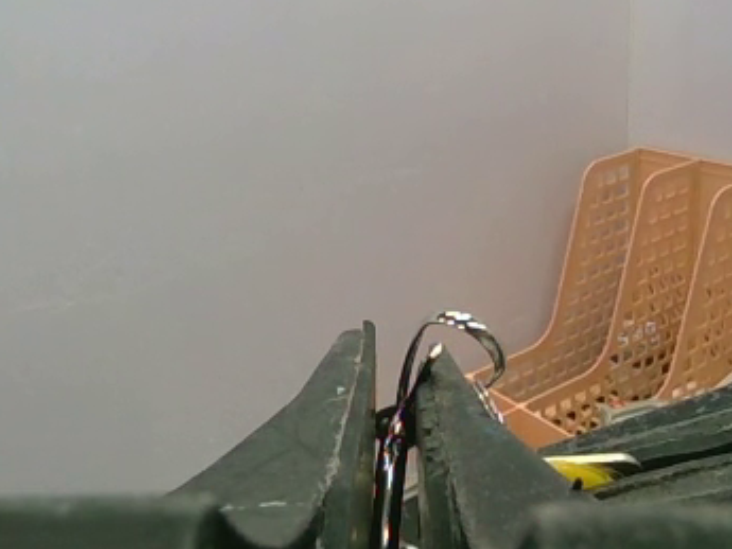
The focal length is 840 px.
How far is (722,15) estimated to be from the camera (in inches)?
30.34

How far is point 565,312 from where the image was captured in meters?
0.895

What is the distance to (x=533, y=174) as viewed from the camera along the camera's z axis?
0.858 m

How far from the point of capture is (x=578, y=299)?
895 millimetres

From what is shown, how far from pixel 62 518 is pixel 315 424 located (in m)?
0.070

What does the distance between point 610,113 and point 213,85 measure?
45.4cm

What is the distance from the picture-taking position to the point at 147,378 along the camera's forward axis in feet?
2.229

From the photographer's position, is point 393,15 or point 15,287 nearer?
point 15,287

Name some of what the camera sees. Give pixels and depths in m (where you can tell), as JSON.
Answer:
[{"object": "yellow key", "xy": [593, 471], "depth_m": 0.120}, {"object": "thin silvery keyring", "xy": [387, 475]}, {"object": "orange mesh file rack", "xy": [720, 274]}]

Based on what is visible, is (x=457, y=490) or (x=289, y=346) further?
(x=289, y=346)

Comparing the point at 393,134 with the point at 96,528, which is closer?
the point at 96,528

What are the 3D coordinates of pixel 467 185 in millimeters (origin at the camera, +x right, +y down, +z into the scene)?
(101, -88, 816)

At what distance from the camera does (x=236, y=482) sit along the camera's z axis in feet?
0.280

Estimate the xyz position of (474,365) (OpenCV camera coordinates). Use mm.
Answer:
(115, 96, 875)

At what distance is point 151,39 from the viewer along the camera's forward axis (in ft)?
2.035

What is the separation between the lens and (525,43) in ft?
2.646

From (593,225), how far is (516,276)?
0.099 m
